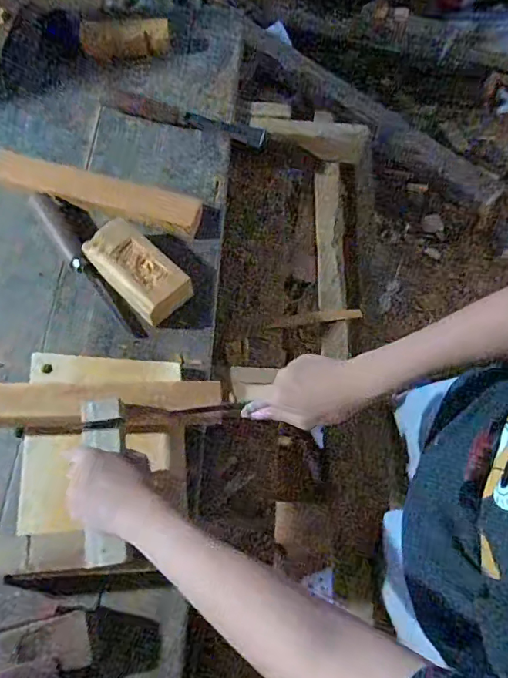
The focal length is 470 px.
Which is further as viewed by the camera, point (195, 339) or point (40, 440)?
point (195, 339)

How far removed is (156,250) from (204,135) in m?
0.256

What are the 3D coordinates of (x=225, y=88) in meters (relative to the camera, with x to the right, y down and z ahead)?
(-0.049, -0.427, 0.806)

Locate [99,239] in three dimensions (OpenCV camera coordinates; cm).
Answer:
(-20.6, -13.4, 63.3)

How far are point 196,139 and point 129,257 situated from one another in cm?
26.4

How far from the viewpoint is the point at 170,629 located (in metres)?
0.503

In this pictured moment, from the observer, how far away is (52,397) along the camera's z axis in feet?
1.702

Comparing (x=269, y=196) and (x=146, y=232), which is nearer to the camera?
(x=146, y=232)

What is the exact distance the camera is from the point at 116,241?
2.067 feet

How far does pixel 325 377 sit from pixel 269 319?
29.9 centimetres

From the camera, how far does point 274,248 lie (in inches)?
30.36

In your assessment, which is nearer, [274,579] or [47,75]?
[274,579]

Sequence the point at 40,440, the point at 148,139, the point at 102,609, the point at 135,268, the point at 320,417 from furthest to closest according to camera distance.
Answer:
the point at 148,139 → the point at 135,268 → the point at 40,440 → the point at 102,609 → the point at 320,417

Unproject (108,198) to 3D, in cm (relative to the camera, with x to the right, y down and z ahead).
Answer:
(-20.9, -20.2, 67.9)

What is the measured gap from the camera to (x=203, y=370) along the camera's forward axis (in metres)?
0.617

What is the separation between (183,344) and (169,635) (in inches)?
13.05

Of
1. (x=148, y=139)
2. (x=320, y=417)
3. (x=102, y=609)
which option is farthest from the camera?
(x=148, y=139)

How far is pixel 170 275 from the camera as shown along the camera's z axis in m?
0.612

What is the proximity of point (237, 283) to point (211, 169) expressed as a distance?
0.188 meters

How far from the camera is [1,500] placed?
537 millimetres

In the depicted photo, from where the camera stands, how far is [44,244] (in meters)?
0.654

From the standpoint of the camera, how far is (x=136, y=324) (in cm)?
62.0

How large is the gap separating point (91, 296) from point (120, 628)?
1.293ft
